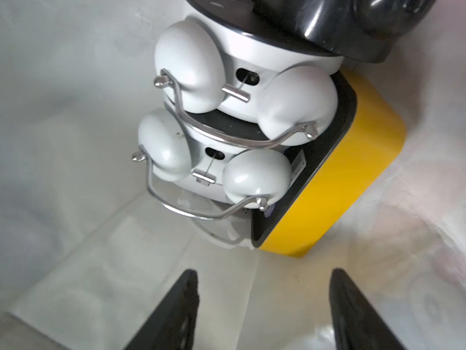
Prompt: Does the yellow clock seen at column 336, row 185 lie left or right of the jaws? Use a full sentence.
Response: In this image, the yellow clock seen at column 336, row 185 sits on the gripper's right.

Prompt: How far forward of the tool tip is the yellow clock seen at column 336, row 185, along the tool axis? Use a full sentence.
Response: In the gripper's forward direction, the gap from the tips to the yellow clock seen at column 336, row 185 measures 5.7 cm.

